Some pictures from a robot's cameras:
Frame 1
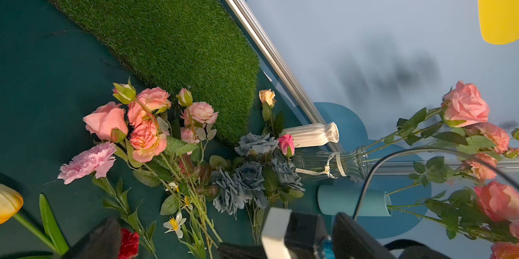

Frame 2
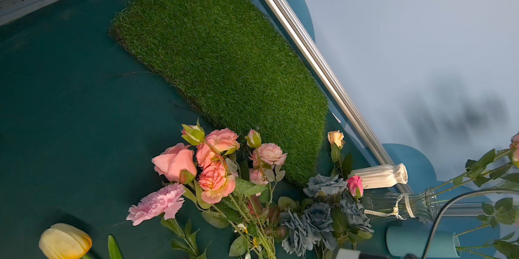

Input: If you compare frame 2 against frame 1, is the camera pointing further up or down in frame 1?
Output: Down
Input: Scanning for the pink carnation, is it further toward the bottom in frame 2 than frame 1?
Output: Yes
